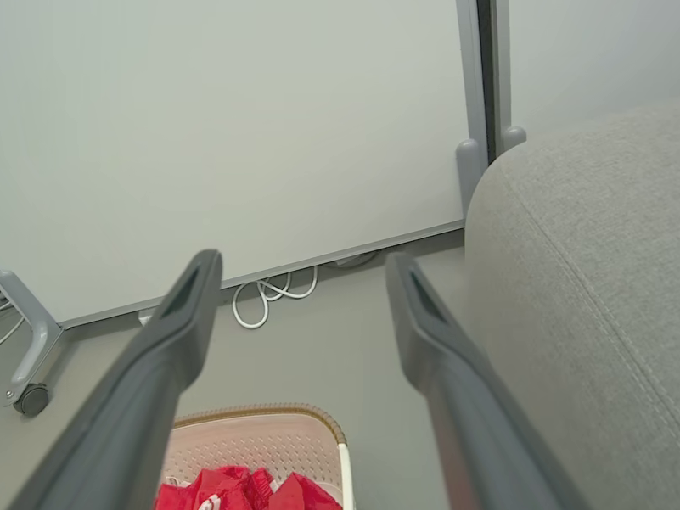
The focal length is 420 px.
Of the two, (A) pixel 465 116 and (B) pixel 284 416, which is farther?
(A) pixel 465 116

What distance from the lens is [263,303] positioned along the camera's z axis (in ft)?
2.95

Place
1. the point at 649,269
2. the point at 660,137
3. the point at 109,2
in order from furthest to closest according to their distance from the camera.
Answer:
the point at 109,2
the point at 660,137
the point at 649,269

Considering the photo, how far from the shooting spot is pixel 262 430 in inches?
20.41

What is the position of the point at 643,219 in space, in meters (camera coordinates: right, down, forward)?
(0.216, -0.026, 0.306)

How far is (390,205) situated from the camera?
80.4cm

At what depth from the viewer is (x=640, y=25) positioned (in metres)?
0.65

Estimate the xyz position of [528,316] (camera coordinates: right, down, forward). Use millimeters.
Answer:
(153, 51, 350)

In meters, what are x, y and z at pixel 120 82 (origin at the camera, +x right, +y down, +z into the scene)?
(-0.352, -0.276, 0.625)

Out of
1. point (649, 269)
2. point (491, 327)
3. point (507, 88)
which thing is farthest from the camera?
point (507, 88)

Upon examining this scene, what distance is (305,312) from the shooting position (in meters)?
0.85

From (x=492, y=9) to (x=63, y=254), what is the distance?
893mm

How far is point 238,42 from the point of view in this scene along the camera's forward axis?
0.61m

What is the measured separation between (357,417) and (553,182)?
0.44 metres

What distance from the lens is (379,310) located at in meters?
0.81

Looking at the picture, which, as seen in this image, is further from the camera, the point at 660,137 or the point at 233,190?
the point at 233,190

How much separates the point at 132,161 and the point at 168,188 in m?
0.08

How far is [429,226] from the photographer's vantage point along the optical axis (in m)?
0.84

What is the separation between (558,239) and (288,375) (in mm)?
530

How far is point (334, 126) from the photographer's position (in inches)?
27.66

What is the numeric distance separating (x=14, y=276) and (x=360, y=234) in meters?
0.73

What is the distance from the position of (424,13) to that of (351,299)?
1.715 ft

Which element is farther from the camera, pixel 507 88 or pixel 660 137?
pixel 507 88
